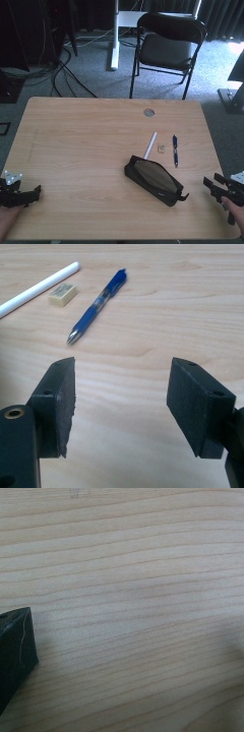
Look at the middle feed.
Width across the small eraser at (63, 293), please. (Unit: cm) Probably around 2.3 centimetres.
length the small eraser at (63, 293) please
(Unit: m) Somewhere around 0.037 metres.
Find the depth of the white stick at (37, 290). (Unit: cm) Its depth is about 29.8 centimetres.
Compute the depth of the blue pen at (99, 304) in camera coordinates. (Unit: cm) Approximately 25.2 centimetres.
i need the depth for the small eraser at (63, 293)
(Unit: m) Looks like 0.272 metres.
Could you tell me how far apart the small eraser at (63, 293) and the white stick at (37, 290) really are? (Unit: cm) Approximately 4.9 centimetres.
